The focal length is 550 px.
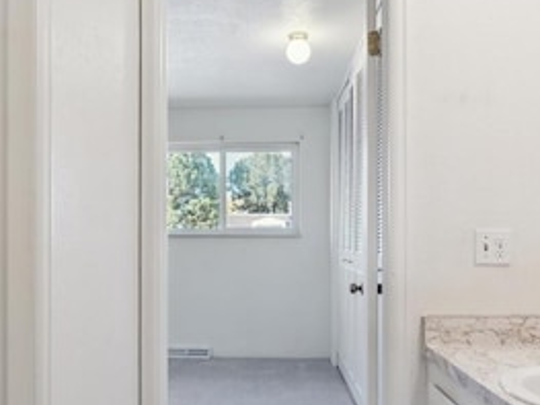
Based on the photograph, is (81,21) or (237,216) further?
(237,216)

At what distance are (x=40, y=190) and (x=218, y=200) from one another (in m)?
4.20

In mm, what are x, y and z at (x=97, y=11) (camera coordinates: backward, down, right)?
(-1429, -484, -446)

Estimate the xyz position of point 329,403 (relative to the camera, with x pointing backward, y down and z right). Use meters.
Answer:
(-3.69, 1.39, 0.40)

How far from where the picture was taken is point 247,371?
15.0 feet

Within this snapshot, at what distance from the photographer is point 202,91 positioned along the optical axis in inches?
188

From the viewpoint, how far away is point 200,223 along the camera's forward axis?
5.26 metres

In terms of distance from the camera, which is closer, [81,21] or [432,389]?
[81,21]

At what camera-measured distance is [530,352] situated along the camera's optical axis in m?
1.65

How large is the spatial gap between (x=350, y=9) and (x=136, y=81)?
179 centimetres

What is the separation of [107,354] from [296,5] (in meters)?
2.31

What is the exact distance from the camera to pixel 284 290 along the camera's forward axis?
202 inches

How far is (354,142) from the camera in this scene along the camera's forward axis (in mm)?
3905

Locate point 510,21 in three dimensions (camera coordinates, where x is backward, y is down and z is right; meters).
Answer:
(-1.91, -0.59, 0.79)

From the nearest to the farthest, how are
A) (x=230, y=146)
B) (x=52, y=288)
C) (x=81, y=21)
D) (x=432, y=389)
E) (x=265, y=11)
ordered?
(x=52, y=288)
(x=81, y=21)
(x=432, y=389)
(x=265, y=11)
(x=230, y=146)

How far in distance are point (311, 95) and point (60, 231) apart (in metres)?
4.05

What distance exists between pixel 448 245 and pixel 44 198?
1322 mm

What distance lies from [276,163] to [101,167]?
3893mm

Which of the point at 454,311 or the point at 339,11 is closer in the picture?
the point at 454,311

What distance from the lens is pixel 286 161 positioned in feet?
17.3

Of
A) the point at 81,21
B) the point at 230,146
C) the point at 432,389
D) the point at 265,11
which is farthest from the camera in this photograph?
the point at 230,146

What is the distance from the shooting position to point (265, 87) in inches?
186

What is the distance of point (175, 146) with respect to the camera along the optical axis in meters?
5.23
